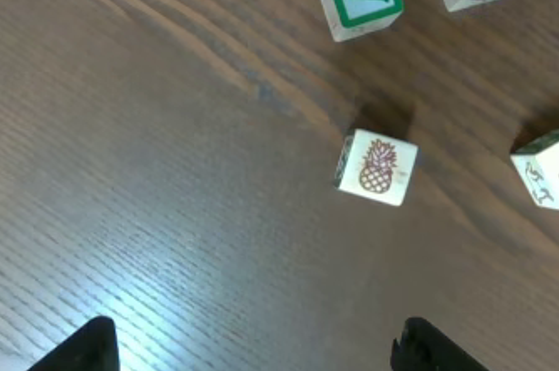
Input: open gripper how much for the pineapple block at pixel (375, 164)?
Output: About 1.3 inches
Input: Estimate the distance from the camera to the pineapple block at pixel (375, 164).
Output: About 9.9 inches
